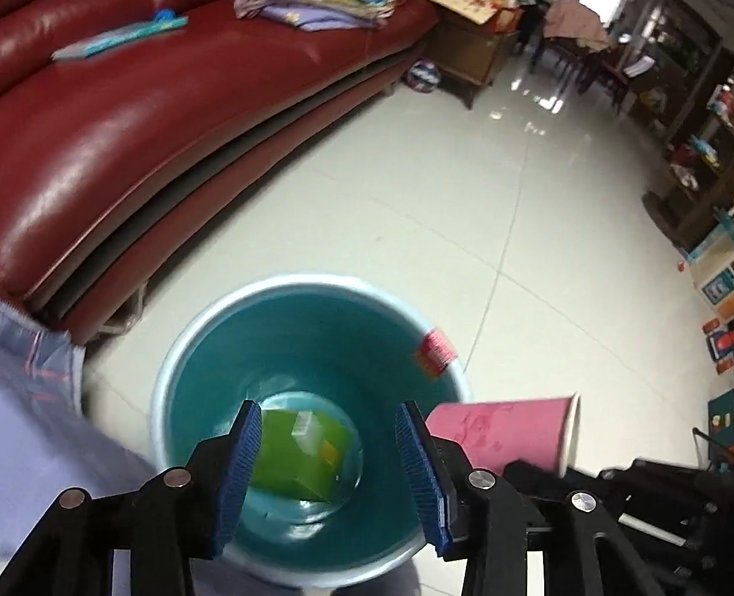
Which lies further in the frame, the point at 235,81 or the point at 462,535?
the point at 235,81

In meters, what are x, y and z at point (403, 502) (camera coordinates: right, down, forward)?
(0.036, 0.176, 0.276)

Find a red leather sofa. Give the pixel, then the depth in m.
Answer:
(101, 134), 0.361 m

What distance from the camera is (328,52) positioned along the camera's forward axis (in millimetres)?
691

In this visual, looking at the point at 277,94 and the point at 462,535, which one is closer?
the point at 462,535

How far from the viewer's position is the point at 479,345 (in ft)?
2.701

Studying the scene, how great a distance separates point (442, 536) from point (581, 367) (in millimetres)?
1012

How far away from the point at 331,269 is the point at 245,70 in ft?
1.572

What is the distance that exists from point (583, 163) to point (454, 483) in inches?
83.72

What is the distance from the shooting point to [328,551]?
9.32 inches

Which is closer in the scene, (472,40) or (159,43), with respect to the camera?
(159,43)

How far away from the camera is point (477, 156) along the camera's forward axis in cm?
129.8

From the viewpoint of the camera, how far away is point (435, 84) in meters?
1.486

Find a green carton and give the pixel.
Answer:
(304, 457)

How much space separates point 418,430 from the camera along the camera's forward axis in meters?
0.097

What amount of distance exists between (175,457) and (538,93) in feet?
9.728

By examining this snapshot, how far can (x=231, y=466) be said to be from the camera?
78 millimetres

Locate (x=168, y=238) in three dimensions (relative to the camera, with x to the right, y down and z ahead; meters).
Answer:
(-0.351, -0.112, 0.572)

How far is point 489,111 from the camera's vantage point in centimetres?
161.9

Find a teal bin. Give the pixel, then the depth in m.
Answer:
(195,375), 0.247 m
